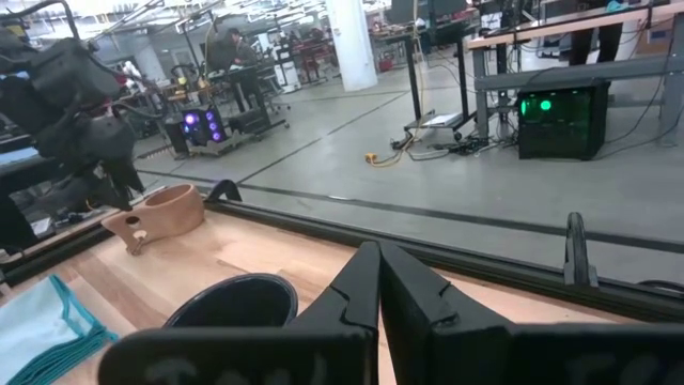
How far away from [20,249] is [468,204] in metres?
2.078

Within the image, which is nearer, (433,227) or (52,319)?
(52,319)

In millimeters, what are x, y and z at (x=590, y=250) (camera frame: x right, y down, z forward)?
(1120, 256, 1549)

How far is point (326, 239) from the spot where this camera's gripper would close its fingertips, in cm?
37.7

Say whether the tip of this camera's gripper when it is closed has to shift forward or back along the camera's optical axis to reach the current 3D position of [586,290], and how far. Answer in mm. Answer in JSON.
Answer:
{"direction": "forward", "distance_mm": 176}

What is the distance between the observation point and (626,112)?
2.887m

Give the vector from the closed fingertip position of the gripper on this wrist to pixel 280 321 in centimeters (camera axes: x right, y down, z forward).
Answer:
(-6.0, 8.2, 16.4)

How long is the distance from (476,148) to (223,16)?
157.03 inches

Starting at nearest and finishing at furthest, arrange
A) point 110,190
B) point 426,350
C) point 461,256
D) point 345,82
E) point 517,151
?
point 426,350 < point 461,256 < point 110,190 < point 517,151 < point 345,82

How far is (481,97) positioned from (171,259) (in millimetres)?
2934

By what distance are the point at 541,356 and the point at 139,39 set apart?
5743mm

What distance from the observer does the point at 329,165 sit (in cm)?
344.3

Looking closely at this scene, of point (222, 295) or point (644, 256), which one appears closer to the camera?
point (222, 295)

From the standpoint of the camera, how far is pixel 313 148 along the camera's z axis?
13.406ft

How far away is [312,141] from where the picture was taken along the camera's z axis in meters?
4.314

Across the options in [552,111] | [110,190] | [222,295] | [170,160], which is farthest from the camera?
[170,160]

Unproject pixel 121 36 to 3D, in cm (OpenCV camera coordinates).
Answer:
(-293.7, -208.0, 452.4)

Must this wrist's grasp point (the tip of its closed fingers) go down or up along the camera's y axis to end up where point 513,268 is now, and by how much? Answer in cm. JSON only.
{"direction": "down", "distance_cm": 5.4}

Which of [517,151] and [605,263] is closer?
[605,263]

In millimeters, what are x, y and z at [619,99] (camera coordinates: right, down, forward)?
(2104, -717, 2602)

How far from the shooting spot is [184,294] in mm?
438

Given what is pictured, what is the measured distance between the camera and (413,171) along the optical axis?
112.81 inches

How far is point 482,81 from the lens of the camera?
8.917ft

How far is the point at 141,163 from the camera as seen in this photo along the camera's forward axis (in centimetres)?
534.3

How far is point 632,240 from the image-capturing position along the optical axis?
5.067 ft

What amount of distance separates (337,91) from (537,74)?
3.960m

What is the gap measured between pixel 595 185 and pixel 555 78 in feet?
2.594
